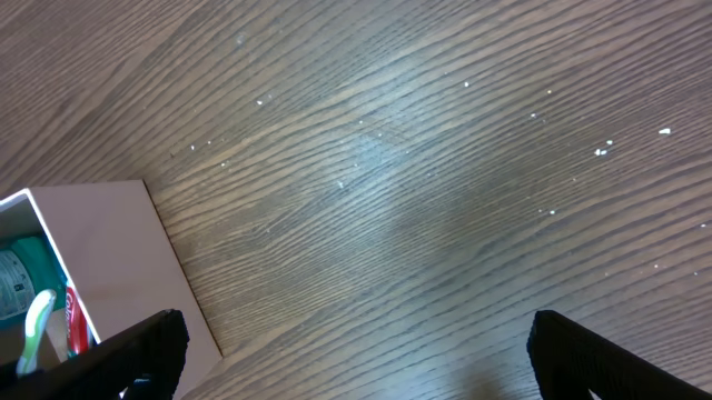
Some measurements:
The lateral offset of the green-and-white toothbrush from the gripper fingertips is 0.20m left.
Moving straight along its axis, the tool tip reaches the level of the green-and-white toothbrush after 0.11m.
